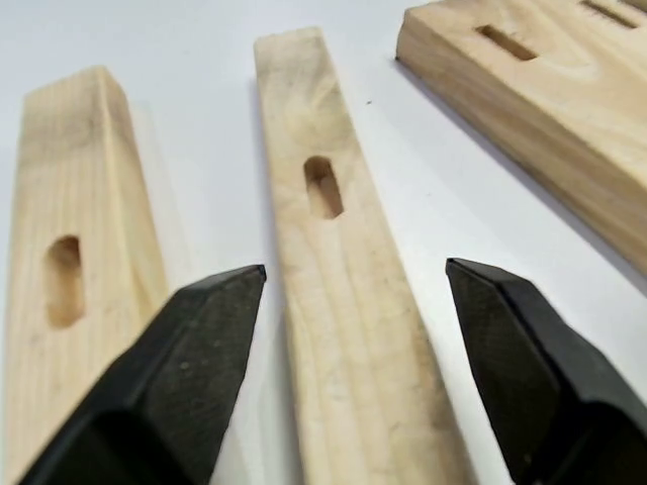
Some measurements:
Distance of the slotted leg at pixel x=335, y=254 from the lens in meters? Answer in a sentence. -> That's 0.107 metres.
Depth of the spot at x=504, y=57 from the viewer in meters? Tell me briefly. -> Approximately 0.156 metres.
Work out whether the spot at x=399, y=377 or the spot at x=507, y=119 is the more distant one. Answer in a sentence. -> That would be the spot at x=507, y=119.
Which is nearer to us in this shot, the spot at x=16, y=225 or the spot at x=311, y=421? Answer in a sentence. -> I'd say the spot at x=311, y=421.
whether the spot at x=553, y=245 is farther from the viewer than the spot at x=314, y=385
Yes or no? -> yes
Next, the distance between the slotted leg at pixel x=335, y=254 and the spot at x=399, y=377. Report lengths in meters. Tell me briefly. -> About 0.045 metres.
